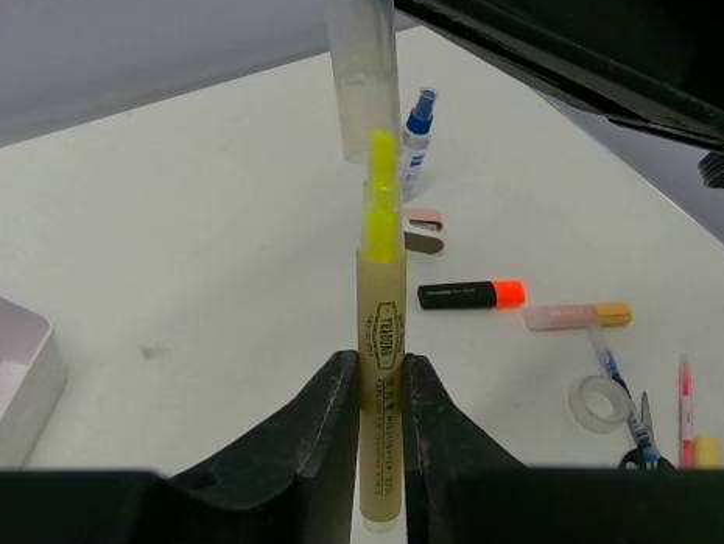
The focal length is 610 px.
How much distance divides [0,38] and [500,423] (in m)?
0.54

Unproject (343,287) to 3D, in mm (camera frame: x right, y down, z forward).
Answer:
(-16, 15, 560)

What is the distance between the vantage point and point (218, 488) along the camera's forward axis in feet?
0.23

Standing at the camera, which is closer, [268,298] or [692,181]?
[268,298]

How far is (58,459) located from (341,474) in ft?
1.26

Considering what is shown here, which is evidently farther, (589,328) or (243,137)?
(243,137)

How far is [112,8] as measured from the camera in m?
0.59

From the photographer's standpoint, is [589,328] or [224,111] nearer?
[589,328]

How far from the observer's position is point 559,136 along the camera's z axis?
30.96 inches

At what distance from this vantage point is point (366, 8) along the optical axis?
10.6cm

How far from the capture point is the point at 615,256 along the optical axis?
0.67 metres

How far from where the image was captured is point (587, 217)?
0.70 m

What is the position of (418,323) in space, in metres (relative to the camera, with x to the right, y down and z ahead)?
(0.052, 0.047, 0.552)

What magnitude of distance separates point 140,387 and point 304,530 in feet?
1.41

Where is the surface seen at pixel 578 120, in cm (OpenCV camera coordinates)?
(30.9, -21.5, 85.6)

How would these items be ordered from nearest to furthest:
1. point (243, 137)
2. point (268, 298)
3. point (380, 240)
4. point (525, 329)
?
1. point (380, 240)
2. point (268, 298)
3. point (525, 329)
4. point (243, 137)

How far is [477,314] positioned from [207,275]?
24.8 cm

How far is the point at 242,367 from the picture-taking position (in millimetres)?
489

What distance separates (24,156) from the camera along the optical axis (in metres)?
0.58

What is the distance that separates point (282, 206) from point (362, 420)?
0.48 m

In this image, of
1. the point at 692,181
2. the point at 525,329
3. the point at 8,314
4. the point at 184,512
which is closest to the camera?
the point at 184,512

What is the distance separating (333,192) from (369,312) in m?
0.51

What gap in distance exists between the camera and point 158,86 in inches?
27.11
